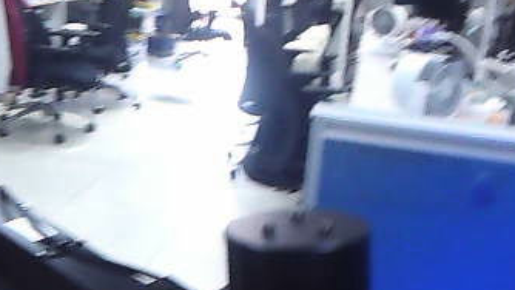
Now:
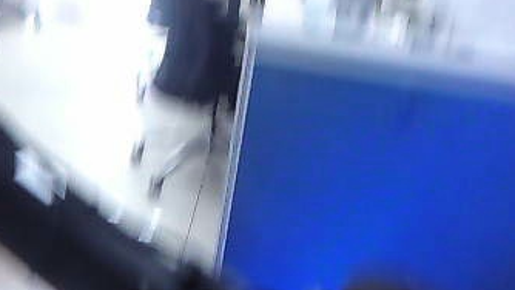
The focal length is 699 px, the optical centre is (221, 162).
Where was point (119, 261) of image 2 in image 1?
moved
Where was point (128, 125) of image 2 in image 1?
[220, 202]
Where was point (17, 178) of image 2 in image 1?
moved
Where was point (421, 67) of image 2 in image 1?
[500, 144]
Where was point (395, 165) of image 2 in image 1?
[477, 247]
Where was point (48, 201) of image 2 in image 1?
moved
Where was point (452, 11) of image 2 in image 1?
out of view
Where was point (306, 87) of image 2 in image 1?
[378, 166]
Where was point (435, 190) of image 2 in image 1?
out of view
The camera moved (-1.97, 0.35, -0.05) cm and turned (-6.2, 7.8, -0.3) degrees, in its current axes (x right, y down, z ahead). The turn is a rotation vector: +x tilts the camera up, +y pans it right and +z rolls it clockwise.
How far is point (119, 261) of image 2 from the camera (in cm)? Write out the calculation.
Match in image 1: it moved, so can't triangulate
Depth ≈ 34.3 cm
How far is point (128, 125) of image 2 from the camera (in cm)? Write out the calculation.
Match in image 1: (220, 202)
Lens distortion: small
With the camera's turn undone = (220, 202) rotated by (6.2, -7.8, 0.3) degrees = (124, 126)
Shift in x = 124 − 128 = -4 px, too small to triangulate
Depth ≈ 338.3 cm
